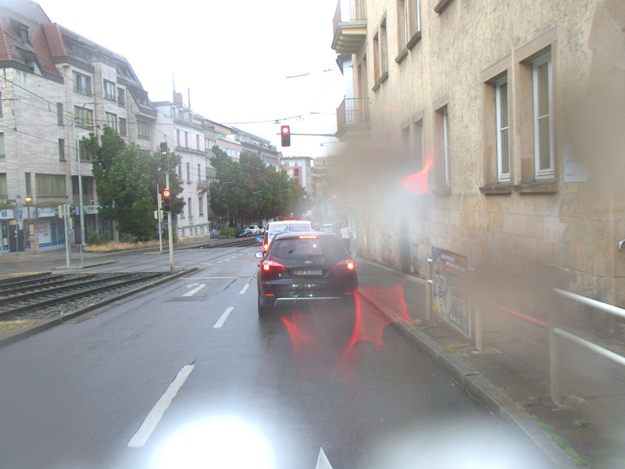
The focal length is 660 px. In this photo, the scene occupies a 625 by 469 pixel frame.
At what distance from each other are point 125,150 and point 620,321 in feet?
187

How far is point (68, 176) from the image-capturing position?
6166 centimetres

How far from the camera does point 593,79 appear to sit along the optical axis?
304 inches

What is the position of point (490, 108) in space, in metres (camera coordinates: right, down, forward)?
(3.12, -2.10, 11.60)

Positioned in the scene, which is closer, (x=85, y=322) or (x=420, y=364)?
(x=420, y=364)

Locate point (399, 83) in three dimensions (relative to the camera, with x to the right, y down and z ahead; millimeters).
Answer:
(2649, -4390, 20177)

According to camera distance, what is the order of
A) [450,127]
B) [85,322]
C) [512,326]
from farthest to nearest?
[450,127] → [85,322] → [512,326]

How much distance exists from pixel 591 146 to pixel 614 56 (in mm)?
1047

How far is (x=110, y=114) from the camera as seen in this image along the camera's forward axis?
70146 mm

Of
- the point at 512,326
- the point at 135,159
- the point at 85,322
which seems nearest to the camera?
the point at 512,326

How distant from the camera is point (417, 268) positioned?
18.7 metres

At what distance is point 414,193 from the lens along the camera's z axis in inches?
725

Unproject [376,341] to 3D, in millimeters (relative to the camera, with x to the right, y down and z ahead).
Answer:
(869, 1384, 8994)

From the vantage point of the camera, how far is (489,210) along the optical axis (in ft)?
38.6

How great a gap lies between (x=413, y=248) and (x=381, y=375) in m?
12.3

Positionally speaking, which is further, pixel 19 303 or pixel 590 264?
pixel 19 303

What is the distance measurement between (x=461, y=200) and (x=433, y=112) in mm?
3058

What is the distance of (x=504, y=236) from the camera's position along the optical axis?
1106 centimetres

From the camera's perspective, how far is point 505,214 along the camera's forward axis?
430 inches

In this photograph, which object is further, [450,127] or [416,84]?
[416,84]

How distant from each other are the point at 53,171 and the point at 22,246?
387 inches

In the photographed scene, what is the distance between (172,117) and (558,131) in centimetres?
7415

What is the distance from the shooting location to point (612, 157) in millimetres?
7413
